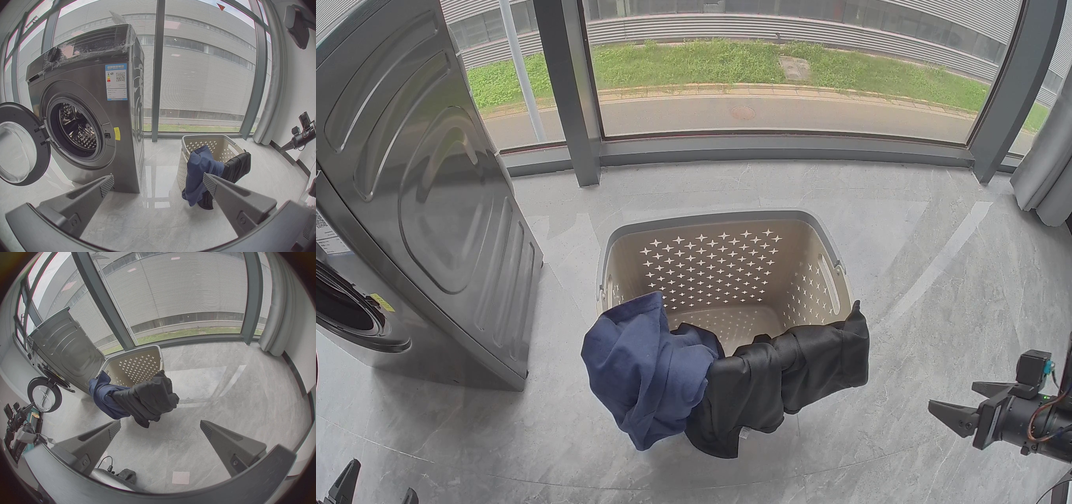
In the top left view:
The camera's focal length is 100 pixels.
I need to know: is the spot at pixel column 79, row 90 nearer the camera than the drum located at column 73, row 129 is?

yes

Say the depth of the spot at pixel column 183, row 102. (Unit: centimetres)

about 112.0 cm

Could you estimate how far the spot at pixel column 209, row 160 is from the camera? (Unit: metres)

about 0.368 m

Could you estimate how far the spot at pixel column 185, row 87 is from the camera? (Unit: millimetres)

about 1038 mm

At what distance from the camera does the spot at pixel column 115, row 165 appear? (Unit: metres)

about 0.408 m

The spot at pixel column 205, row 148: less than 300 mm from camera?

no

